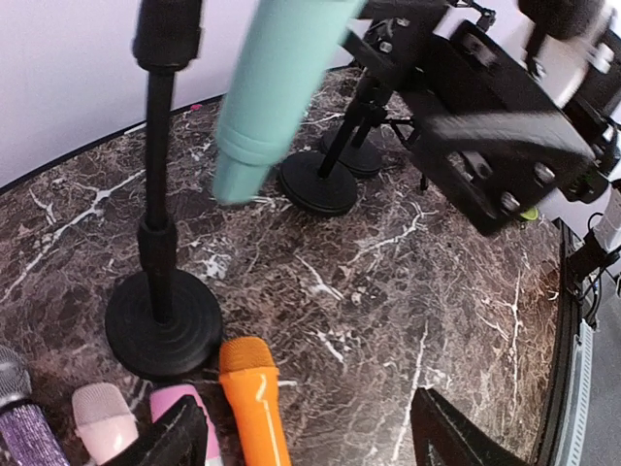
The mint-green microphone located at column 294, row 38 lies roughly 11.6cm from the fingertips.
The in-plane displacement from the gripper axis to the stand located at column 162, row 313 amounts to 11.5cm left and 7.0cm down.
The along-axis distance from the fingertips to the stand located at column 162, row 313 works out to 13.6cm.
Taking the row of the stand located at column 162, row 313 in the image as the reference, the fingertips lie below it.
